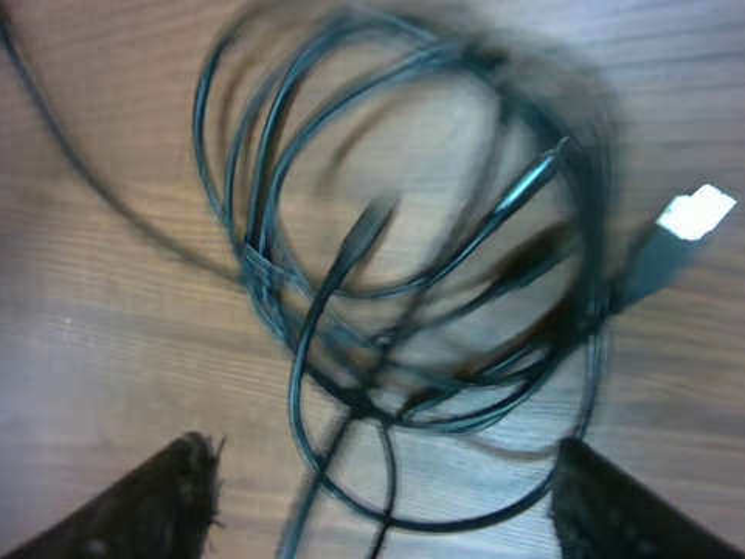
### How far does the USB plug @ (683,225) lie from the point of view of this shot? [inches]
About 6.9 inches.

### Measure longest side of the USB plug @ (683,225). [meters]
Estimated 0.051 meters.

